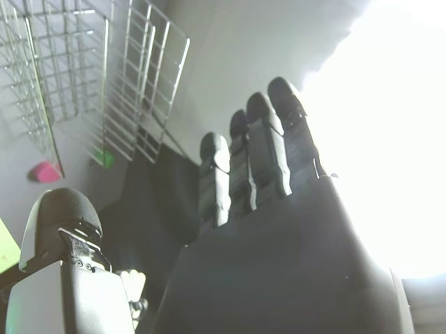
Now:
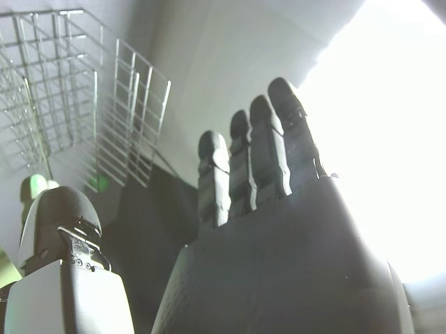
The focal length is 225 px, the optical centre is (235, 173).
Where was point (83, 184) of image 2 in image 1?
[89, 156]
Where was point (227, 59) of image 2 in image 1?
[248, 25]
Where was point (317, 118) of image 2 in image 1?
[344, 96]
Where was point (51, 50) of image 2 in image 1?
[56, 0]
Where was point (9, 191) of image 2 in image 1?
[10, 159]
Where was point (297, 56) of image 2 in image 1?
[329, 23]
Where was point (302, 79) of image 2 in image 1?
[332, 51]
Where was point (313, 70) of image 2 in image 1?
[345, 41]
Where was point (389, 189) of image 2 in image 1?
[414, 179]
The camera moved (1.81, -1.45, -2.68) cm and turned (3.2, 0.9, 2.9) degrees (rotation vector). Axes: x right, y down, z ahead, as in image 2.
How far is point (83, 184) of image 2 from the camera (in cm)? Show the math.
Same point in image 1: (89, 156)
Lens distortion: small
With the camera's turn undone = (89, 156) rotated by (-3.2, -0.9, -2.9) degrees = (84, 176)
Disparity in y = 176 - 184 = -8 px, too small to triangulate
Depth by eye ≈ 51.4 cm
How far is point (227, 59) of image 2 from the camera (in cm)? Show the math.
Same point in image 1: (248, 25)
Lens distortion: small
With the camera's turn undone = (248, 25) rotated by (-3.2, -0.9, -2.9) degrees = (237, 42)
Disparity in y = 42 - 59 = -17 px
Pixels from centre = 42 - 173 = -131 px
Depth = (focal length × move down - pixels from centre × move ahead) / disparity = (225 × (-1.45) - (-131) × (-2.68)) / (-17) = (-326.25 - 351.08) / (-17) = -677.33 / (-17) = 39.8 cm
